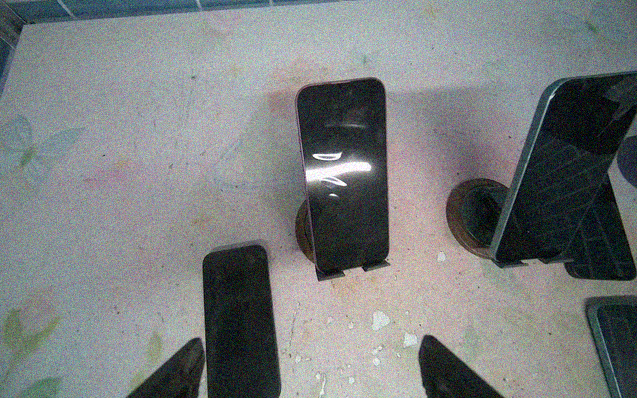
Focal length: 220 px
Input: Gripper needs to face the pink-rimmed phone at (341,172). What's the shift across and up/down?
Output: Right 1.1 in, up 1.4 in.
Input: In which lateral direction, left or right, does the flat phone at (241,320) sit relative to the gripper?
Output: Left.
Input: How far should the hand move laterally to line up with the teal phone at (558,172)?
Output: Right 7.8 in.
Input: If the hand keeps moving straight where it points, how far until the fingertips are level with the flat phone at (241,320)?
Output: 4.2 in.
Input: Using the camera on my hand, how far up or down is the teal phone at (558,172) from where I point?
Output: Up 1.5 in.
